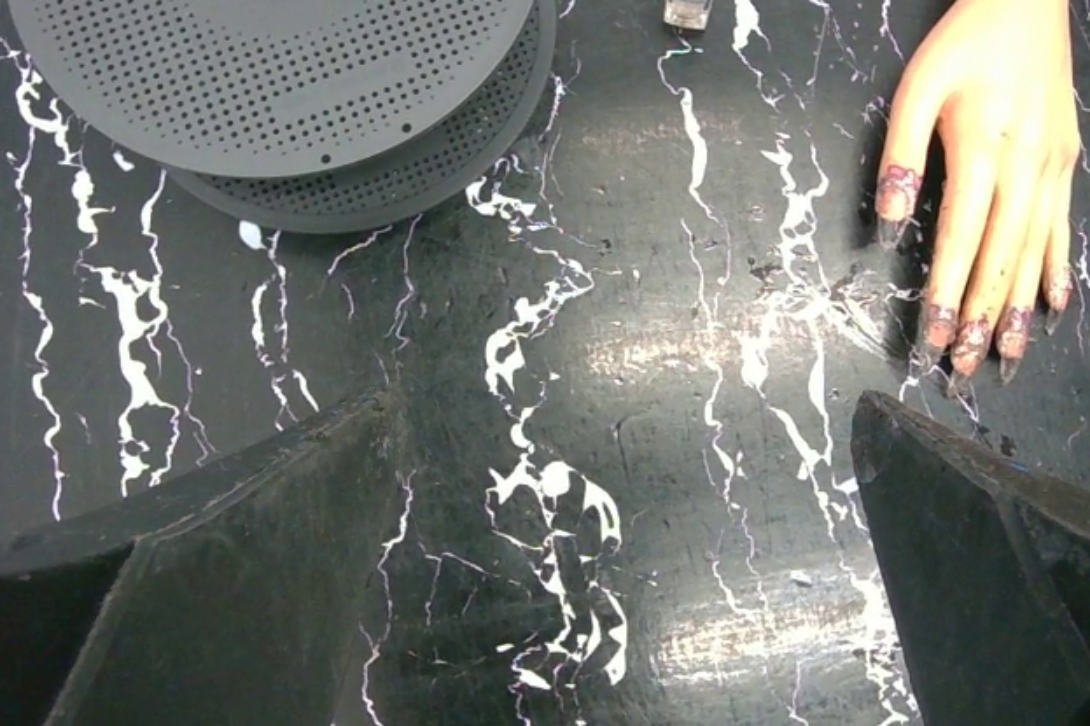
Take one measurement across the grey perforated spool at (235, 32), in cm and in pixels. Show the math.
Real size ≈ 17.9 cm
Endpoints: (18, 32), (517, 32)
Apparent size = 517 − 18 = 499 px
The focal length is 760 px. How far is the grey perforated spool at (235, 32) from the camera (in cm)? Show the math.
Depth = focal length × real size ÷ apparent size = 760 × 17.9 ÷ 499 = 27.3 cm
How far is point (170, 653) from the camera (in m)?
0.073
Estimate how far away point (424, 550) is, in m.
0.303
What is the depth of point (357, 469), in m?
0.122
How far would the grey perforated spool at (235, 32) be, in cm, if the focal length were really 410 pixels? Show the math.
Depth = focal length × real size ÷ apparent size = 410 × 17.9 ÷ 499 = 14.7 cm
